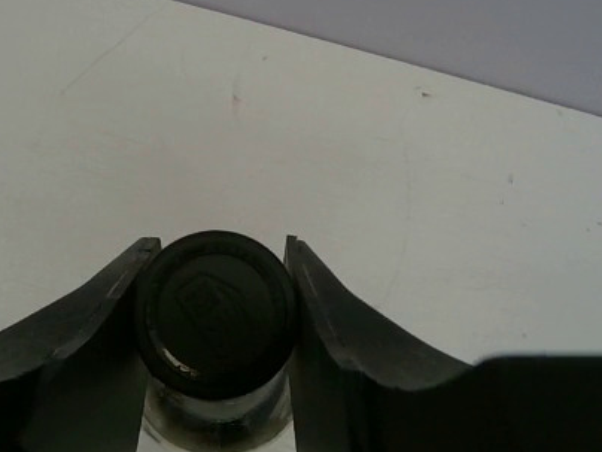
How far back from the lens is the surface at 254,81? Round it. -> 0.40 m
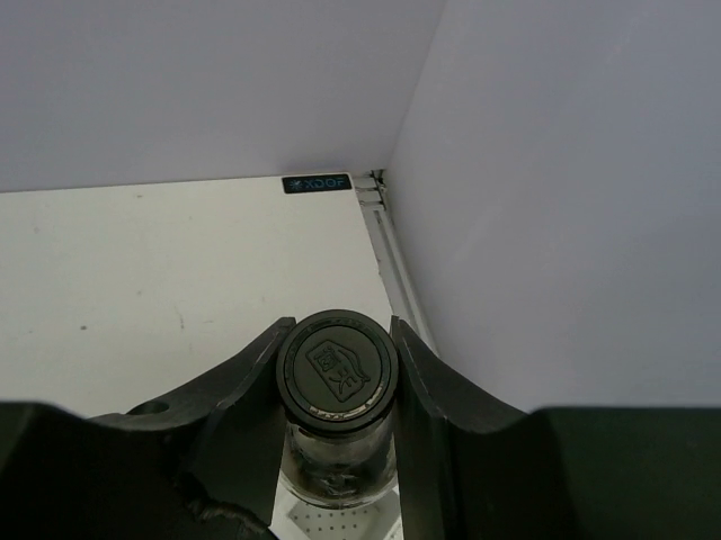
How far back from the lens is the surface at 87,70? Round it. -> 0.49 m
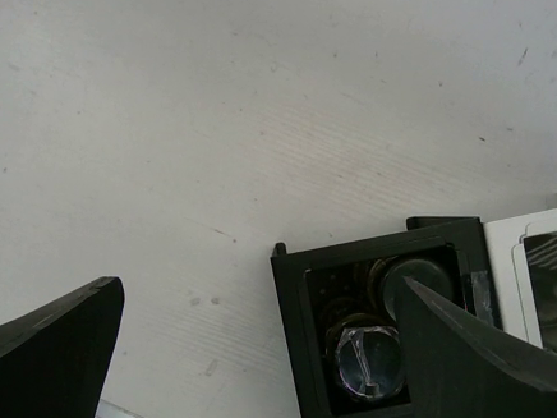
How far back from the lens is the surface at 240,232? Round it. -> 0.38 m
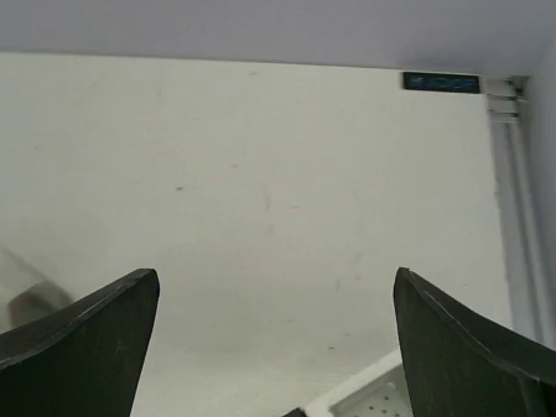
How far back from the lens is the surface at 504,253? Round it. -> 0.54 m
